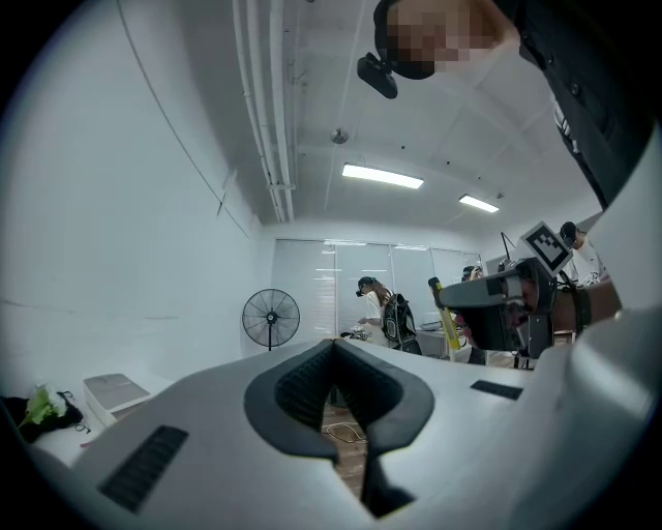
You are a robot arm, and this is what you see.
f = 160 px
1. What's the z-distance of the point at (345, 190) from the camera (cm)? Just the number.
310.2
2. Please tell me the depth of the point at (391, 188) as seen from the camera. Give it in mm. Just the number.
3033
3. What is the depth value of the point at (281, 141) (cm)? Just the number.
128.2
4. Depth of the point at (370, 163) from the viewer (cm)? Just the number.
242.2
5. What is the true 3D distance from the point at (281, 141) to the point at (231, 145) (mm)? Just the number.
587
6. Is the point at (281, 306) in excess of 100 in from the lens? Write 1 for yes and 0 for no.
0
